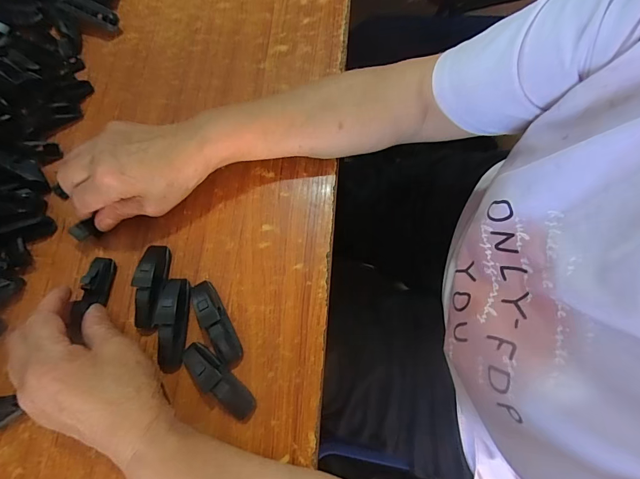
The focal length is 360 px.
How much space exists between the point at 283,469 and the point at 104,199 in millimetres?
257

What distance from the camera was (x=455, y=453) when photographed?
1.246 feet

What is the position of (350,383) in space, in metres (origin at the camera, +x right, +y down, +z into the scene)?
(0.032, 0.154, 0.390)

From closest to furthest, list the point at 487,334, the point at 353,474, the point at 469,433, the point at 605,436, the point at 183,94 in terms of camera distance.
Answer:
1. the point at 605,436
2. the point at 487,334
3. the point at 469,433
4. the point at 183,94
5. the point at 353,474

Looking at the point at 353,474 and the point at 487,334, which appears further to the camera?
the point at 353,474

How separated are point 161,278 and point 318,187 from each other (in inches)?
6.55

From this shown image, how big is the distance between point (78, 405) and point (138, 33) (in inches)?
15.63

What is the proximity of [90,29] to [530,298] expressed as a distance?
533mm

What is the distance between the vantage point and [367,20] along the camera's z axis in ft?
2.459

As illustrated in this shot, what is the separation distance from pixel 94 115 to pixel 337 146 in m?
0.271

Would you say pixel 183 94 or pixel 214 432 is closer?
pixel 214 432

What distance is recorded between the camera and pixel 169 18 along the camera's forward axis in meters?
0.429

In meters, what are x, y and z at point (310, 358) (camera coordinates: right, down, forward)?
(-0.008, 0.102, 0.312)

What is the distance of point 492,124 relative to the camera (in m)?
0.310

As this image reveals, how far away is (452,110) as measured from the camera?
0.311 m

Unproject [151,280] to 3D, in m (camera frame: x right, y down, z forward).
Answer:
(-0.147, 0.036, 0.318)

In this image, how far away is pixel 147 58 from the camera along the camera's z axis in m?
0.414

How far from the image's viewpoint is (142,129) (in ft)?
1.055

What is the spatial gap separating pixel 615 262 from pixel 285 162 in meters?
0.270

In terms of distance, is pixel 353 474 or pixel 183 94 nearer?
pixel 183 94

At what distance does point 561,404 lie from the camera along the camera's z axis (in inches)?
8.19

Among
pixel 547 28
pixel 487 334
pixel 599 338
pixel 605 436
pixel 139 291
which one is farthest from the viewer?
pixel 139 291

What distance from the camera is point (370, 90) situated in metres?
0.330
